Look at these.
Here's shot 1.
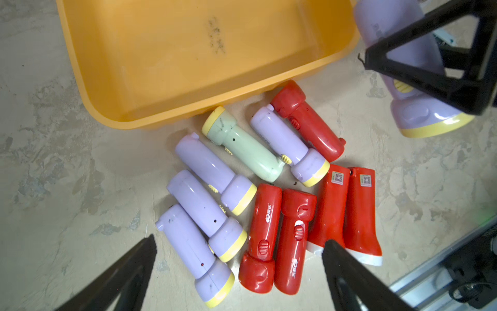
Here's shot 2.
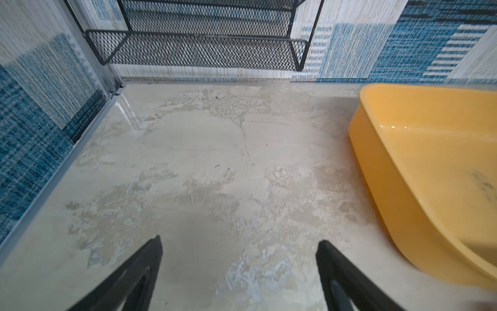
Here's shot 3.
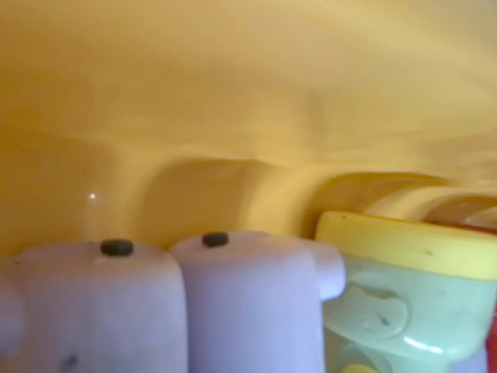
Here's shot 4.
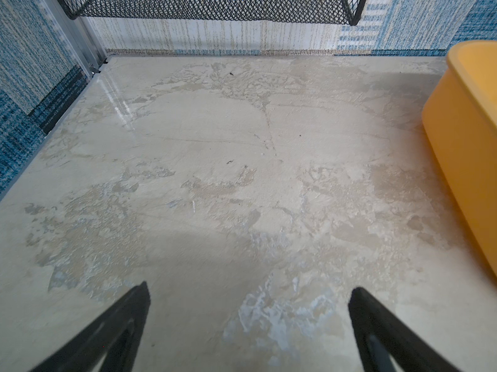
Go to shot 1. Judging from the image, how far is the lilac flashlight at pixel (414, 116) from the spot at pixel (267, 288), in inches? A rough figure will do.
Going straight from the lilac flashlight at pixel (414, 116) to the spot at pixel (267, 288) covers 9 inches.
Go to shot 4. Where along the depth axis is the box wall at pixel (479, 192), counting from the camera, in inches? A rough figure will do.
Measured from the camera, the box wall at pixel (479, 192) is 6 inches away.
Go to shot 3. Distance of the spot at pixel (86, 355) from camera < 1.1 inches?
no
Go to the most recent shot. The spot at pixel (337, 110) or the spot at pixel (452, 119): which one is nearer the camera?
Comparing how far the spot at pixel (337, 110) and the spot at pixel (452, 119) are from the camera, the nearer is the spot at pixel (452, 119).
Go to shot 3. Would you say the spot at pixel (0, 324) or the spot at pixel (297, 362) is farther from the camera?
Of the spot at pixel (0, 324) and the spot at pixel (297, 362), the more distant from the viewpoint is the spot at pixel (297, 362).
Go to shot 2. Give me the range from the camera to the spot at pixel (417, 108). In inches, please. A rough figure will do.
Relative to the camera, the spot at pixel (417, 108) sits at a depth of 12 inches.
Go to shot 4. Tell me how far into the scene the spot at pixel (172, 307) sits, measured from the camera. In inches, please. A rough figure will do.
Looking through the camera, the spot at pixel (172, 307) is about 6 inches away.
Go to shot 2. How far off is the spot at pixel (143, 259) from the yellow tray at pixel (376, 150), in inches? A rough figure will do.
From the yellow tray at pixel (376, 150) to the spot at pixel (143, 259) it is 10 inches.
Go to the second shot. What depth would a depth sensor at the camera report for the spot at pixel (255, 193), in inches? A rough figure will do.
The photo places the spot at pixel (255, 193) at a depth of 9 inches.
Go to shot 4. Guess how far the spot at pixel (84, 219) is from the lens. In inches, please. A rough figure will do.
Looking through the camera, the spot at pixel (84, 219) is about 7 inches away.
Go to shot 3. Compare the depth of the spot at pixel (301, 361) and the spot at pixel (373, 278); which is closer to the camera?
Between the spot at pixel (373, 278) and the spot at pixel (301, 361), the nearer to the camera turns out to be the spot at pixel (301, 361).
